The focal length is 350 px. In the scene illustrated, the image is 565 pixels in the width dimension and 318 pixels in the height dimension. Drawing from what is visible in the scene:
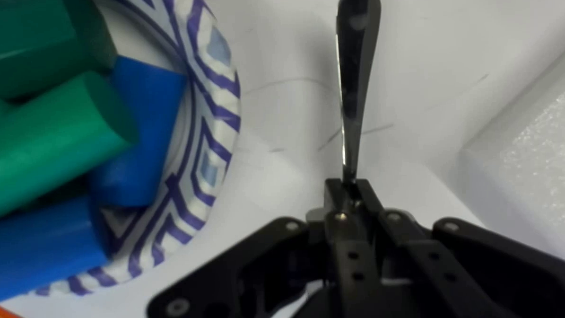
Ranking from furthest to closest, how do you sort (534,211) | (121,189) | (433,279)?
(534,211) > (121,189) > (433,279)

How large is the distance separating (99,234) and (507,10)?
218 mm

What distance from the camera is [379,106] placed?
18.2cm

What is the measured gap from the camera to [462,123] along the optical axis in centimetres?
18.6

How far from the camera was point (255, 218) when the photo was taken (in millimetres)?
182

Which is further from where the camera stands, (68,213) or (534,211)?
(534,211)

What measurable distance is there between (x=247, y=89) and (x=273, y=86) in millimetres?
13

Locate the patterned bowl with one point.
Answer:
(224, 100)

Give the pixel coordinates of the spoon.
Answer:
(356, 63)

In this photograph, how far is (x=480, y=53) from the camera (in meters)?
0.18

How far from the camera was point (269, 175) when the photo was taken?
0.591ft

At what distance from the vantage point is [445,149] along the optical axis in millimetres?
187

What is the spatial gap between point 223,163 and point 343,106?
59 millimetres

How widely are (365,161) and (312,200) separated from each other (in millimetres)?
35

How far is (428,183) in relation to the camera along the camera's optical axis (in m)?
0.19

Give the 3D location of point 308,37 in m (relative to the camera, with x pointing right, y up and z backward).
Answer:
(0.013, 0.061, -0.174)

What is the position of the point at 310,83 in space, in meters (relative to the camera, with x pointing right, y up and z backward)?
(0.014, 0.038, -0.177)

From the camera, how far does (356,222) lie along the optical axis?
0.420ft

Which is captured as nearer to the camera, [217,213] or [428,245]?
[428,245]
